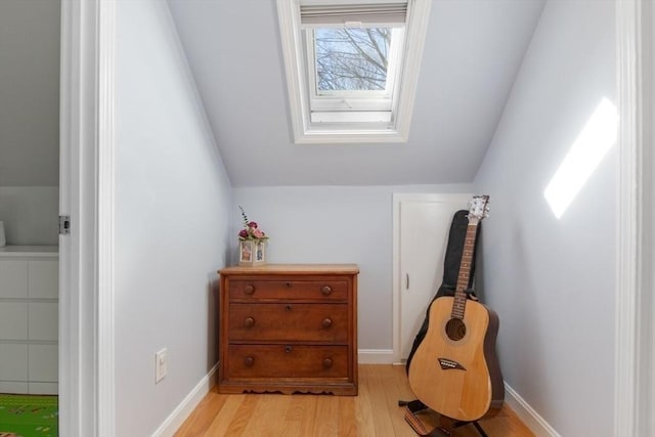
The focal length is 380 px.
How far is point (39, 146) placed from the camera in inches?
78.4

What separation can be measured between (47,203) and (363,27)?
78.8 inches

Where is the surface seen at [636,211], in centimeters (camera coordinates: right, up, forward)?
(85, 2, 104)

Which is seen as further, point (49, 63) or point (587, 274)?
point (49, 63)

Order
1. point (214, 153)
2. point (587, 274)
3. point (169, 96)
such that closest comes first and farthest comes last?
point (587, 274) → point (169, 96) → point (214, 153)

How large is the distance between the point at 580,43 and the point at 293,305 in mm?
1759

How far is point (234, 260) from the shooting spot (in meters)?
2.61

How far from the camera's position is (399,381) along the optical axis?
7.36 ft

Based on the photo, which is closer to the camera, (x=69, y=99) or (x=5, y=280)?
(x=69, y=99)

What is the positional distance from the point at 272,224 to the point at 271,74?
102cm

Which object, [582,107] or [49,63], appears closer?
[582,107]

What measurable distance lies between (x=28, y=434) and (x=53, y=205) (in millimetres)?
1177

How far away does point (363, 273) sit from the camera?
8.38 ft

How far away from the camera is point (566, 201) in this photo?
1484 mm

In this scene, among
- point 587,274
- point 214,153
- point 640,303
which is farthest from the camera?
point 214,153

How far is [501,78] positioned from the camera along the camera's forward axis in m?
1.91

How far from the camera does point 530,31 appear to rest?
1721 millimetres

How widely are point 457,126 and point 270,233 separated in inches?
53.7

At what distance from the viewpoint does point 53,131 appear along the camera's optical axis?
1.95m

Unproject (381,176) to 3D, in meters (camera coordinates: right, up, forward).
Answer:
(0.35, 0.28, 2.48)

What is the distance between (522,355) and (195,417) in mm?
1610

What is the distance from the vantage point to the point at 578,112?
4.60ft

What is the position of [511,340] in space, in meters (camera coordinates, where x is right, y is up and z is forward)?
(0.96, -0.64, 1.98)
